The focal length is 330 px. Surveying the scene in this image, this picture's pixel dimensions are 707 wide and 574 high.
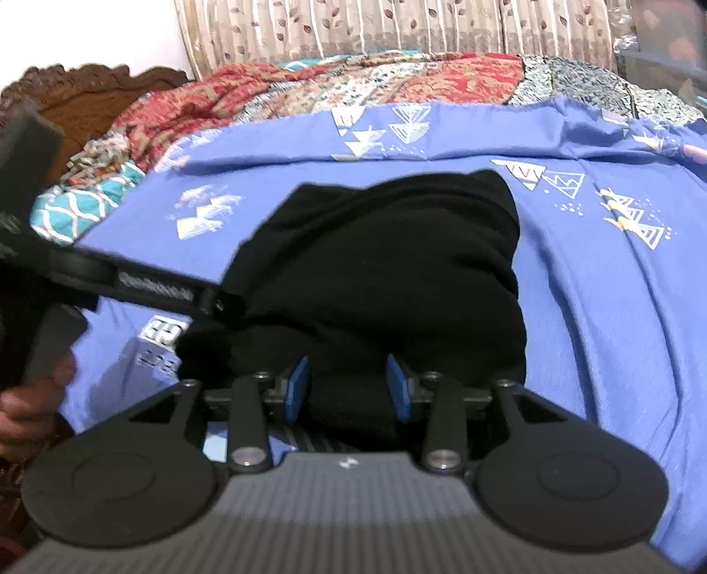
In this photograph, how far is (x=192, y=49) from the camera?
123.5 centimetres

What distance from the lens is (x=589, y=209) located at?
0.964 feet

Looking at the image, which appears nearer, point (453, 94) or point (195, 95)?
point (453, 94)

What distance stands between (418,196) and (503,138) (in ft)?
1.284

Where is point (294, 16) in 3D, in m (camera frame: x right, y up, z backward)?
(-0.217, 1.161, -1.066)

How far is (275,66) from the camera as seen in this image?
1123mm

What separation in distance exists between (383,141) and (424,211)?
44.3cm

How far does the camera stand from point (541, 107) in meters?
0.456

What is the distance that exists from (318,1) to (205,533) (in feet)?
5.078

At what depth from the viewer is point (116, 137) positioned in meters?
0.797

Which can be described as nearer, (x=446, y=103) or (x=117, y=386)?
(x=117, y=386)

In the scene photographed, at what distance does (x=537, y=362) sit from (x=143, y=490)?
0.207 meters

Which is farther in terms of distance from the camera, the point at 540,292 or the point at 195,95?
the point at 195,95

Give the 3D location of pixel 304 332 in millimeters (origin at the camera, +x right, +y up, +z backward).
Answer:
(-19, -23, -152)

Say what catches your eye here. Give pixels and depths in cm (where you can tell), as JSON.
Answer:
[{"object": "pants", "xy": [384, 264], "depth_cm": 15.7}, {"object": "carved wooden headboard", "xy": [89, 92]}]

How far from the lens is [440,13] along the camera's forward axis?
0.932 metres

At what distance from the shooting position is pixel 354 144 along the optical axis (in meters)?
0.572

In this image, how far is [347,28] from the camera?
41.79 inches
